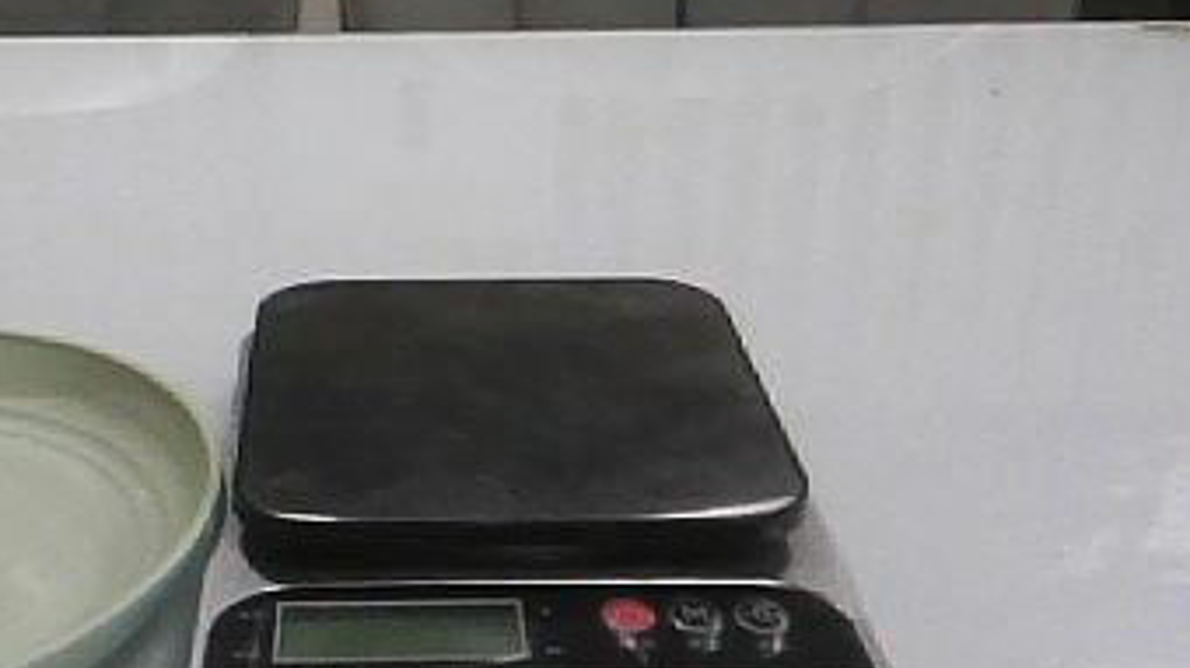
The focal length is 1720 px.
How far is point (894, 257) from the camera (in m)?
0.649
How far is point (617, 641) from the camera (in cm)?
37.4
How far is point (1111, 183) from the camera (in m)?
0.729
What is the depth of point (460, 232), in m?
0.687
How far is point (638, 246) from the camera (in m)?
0.666
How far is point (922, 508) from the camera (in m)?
0.476
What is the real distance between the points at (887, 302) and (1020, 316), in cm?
4.5
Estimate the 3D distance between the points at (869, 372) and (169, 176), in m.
0.328
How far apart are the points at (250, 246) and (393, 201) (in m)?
0.076
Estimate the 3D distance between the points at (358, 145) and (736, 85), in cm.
20.7
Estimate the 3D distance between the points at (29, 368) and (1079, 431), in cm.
31.4
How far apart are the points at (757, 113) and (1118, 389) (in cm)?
31.4
